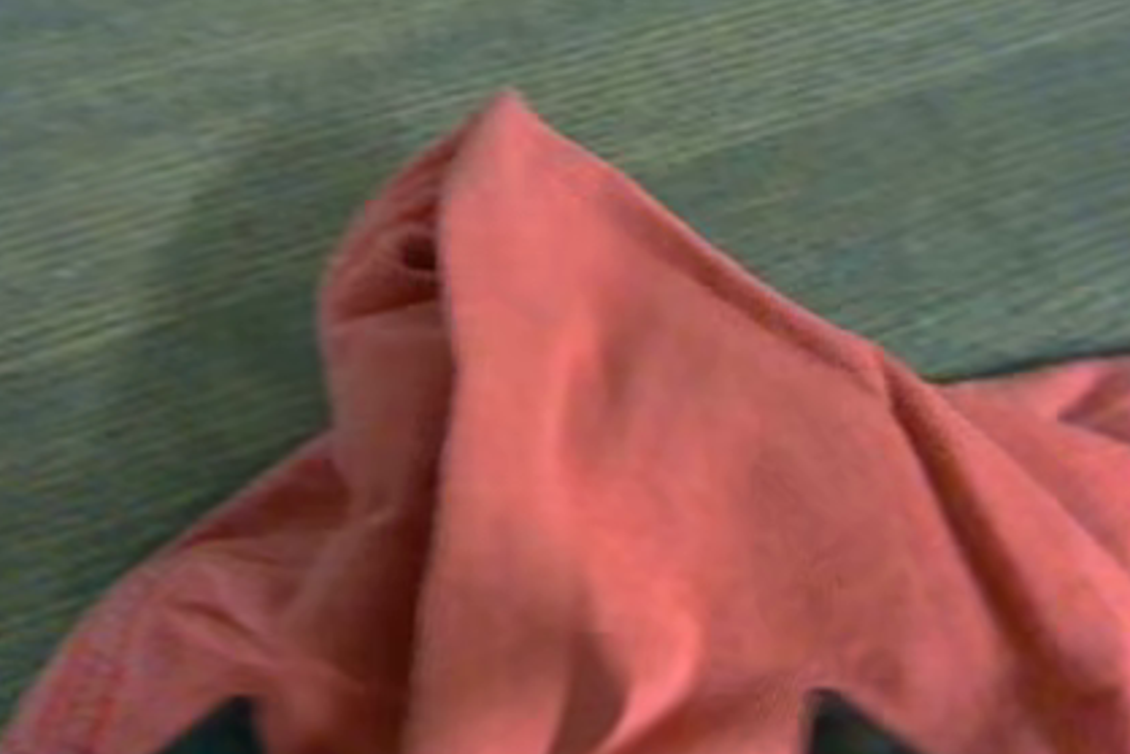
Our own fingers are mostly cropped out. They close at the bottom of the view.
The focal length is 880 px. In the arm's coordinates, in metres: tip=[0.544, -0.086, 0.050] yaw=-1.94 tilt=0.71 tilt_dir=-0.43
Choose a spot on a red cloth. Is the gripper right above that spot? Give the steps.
Red cloth: at (642, 517)
Where the gripper would land: (524, 724)
Gap right in the image ≈ 0.016 m
Gap up in the image ≈ 0.029 m
Image right, in the arm's axes = (cos(yaw), sin(yaw)) = (cos(-1.94), sin(-1.94)) = (-0.361, -0.933)
Image up, in the arm's axes = (-sin(yaw), cos(yaw)) = (0.933, -0.361)
Move = gap right × image right + gap up × image up = 0.016 × (-0.361, -0.933) + 0.029 × (0.933, -0.361) = (0.021, -0.025) m
Goal = tip + move = (0.544, -0.086) + (0.021, -0.025) = (0.565, -0.111) m
Distance to move = √(0.021² + (-0.025)²) = 0.033 m
Lined up (within 0.02 m)? 0.033 ≥ 0.02, so no
